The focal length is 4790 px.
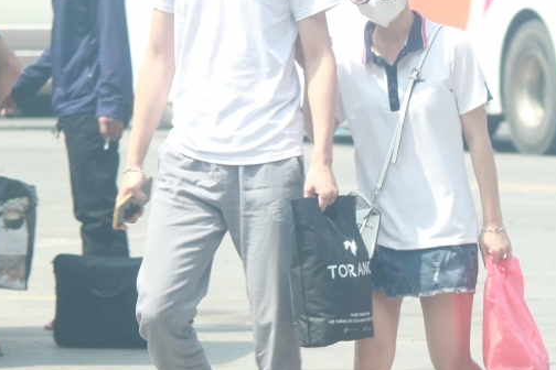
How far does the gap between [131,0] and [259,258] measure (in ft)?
131

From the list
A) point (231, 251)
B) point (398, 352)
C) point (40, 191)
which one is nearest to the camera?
point (398, 352)

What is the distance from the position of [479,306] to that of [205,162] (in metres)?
10.2

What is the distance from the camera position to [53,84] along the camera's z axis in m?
19.1

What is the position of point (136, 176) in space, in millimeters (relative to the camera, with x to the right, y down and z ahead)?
(-364, -21, 12325)

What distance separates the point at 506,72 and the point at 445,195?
3079 cm

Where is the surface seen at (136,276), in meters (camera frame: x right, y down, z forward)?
(-0.57, 0.37, 19.32)

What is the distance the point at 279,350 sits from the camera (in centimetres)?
1210

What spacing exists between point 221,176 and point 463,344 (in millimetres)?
806

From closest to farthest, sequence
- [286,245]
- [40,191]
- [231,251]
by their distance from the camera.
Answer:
[286,245] < [231,251] < [40,191]

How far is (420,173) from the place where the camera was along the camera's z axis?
1232 centimetres

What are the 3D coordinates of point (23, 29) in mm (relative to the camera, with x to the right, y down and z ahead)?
(-2940, -1805, 55466)

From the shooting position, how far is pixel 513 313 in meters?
12.4

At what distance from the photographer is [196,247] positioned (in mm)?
12168

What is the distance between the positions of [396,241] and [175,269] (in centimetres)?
59

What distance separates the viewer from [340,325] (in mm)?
11741

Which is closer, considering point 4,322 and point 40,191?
point 4,322

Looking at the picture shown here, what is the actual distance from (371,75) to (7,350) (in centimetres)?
704

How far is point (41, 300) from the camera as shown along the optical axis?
22934mm

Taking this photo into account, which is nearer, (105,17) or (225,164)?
(225,164)

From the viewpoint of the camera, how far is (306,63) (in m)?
12.4

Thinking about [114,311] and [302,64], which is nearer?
[302,64]

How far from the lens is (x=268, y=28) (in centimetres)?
1218
